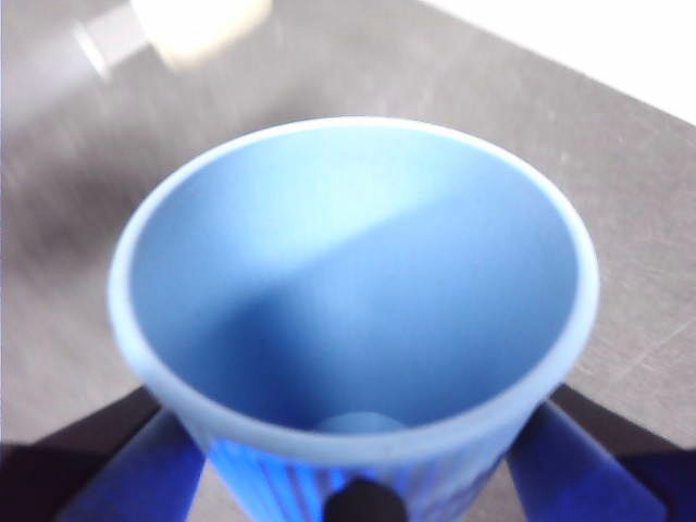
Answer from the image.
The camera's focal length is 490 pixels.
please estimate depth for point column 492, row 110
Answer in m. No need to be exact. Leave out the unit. 0.58
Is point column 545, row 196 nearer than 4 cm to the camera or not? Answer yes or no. No
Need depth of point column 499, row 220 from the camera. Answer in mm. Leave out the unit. 100
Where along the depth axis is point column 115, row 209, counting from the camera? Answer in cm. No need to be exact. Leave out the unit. 39
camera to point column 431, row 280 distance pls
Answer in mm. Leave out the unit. 124
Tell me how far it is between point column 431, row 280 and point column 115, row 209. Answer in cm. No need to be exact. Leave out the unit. 34
